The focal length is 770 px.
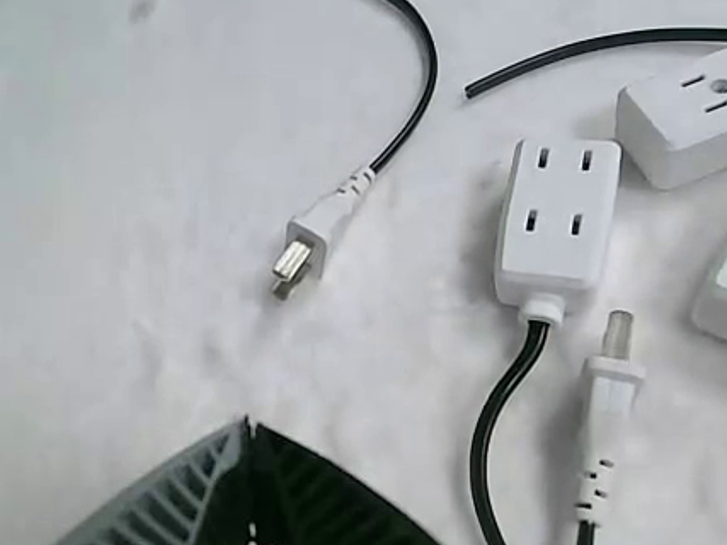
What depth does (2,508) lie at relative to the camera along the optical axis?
0.19 metres

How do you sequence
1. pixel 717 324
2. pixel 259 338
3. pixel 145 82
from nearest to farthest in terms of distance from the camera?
1. pixel 717 324
2. pixel 259 338
3. pixel 145 82

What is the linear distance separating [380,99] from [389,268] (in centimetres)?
6.0

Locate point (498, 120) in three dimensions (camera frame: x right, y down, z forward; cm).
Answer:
(3.8, -4.4, 23.1)

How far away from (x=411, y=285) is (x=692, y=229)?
6.9 cm

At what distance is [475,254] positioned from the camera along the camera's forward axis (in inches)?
8.25

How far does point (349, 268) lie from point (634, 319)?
0.07 m

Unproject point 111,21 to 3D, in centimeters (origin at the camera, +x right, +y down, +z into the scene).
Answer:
(-9.3, -9.3, 28.1)

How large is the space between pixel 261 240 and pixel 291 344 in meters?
0.04

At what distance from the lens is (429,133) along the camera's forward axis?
0.761ft

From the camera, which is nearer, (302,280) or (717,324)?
(717,324)

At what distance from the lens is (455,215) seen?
0.22 meters

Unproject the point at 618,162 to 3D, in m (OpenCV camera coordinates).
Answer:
(0.063, -0.027, 0.201)

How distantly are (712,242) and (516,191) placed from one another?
1.89 inches

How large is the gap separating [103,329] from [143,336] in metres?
0.01

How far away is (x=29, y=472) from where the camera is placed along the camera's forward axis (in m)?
0.20

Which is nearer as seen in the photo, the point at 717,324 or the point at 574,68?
the point at 717,324

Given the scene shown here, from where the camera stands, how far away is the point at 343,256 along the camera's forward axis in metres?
0.21

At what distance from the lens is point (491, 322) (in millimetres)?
199

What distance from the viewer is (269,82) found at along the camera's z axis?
0.830 feet

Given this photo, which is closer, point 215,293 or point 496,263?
point 496,263

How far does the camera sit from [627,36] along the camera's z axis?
0.24 m

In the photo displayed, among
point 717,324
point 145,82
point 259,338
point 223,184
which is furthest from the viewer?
point 145,82
